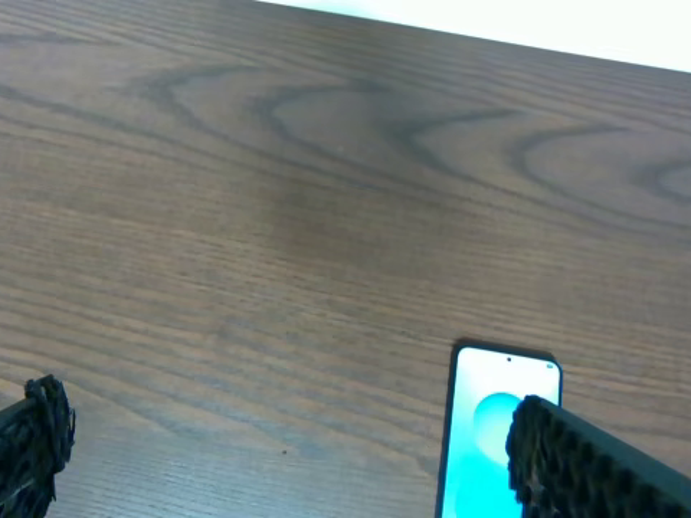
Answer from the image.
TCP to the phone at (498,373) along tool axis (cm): 18
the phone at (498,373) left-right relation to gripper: right
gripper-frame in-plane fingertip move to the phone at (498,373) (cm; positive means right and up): 14, -14
